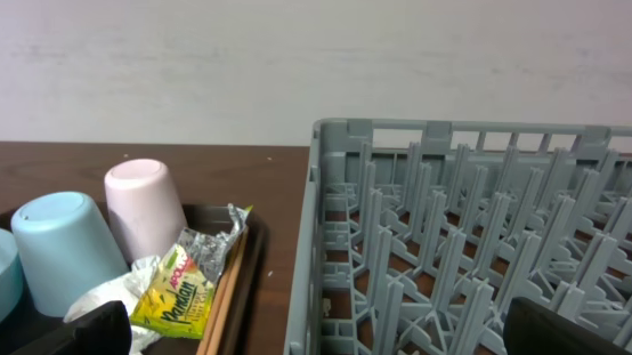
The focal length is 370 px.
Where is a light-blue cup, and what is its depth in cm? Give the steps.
Pixel: (71, 256)
Endpoints: (38, 199), (84, 293)
Size in the image = √((84 - 38)² + (293 - 199)²) = 105 px
Actual size ≈ 8.4 cm
Depth = focal length × actual size / size in the image = 370 × 8.4 / 105 = 29.6 cm
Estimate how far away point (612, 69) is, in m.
0.547
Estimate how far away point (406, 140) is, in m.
0.612
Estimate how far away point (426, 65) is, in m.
0.550
